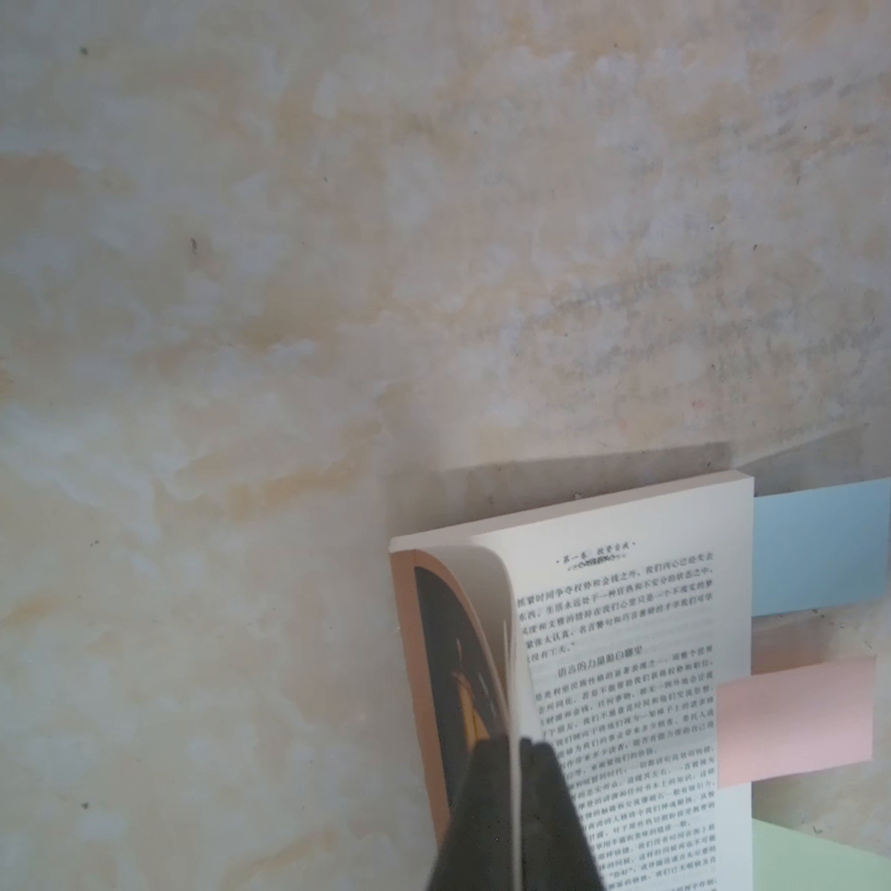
Q1. right or left: where does the page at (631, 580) have to go to get to the pale blue sticky note at (819, 530)?
A1. Right.

Q2. Seen from the wrist camera, is moving the pink sticky note at (794, 719) toward the page a move to the right or to the left?
A2. Left.

Q3. Can you tell me if the pink sticky note at (794, 719) is too wide for a gripper that opens to 9 centimeters? True or false?
A3. False.

Q4. Relative to the photo, should the pale blue sticky note at (819, 530) be pushed down or up so it arrives at the pink sticky note at (794, 719)?
A4. Down.

Q5. To reach the page in this image, which way should the pink sticky note at (794, 719) go vertically?
A5. Up.

